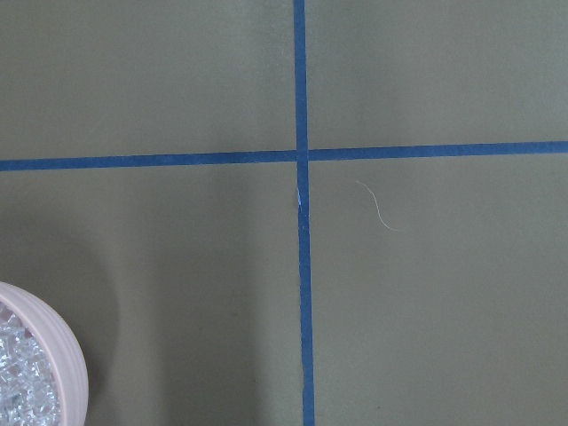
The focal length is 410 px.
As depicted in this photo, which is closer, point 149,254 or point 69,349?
point 69,349

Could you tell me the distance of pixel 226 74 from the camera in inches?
14.62

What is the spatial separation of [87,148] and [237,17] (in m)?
0.181

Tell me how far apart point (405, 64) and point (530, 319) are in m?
0.247

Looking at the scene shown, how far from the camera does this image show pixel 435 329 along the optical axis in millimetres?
355

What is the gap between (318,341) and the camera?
35.9 cm

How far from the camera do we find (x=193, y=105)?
1.218 ft

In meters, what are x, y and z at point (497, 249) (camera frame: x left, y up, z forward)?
(-0.184, -0.033, 0.356)

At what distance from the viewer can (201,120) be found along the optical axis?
0.371 m

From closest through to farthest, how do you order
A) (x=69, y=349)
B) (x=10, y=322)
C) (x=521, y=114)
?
(x=69, y=349)
(x=10, y=322)
(x=521, y=114)

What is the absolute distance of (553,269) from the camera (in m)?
0.353

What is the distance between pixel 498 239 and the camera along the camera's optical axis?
35.6 centimetres

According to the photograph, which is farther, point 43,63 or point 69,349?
point 43,63

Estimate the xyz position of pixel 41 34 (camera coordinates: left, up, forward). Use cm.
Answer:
(22.7, 16.5, 38.0)

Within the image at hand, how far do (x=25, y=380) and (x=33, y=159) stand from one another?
19.0cm

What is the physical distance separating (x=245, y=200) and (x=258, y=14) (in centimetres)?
16.9

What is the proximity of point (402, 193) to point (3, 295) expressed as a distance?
0.313 metres

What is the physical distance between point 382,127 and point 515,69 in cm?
12.8

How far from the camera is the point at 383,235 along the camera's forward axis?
360 mm

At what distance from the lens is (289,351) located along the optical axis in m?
0.359

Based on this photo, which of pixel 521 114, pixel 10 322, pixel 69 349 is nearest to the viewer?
pixel 69 349

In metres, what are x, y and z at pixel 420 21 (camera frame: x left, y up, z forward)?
(-0.121, 0.170, 0.366)
